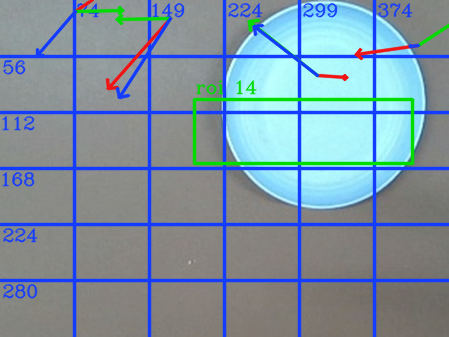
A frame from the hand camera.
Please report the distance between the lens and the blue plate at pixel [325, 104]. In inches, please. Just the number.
22.4
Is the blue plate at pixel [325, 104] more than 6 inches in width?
yes
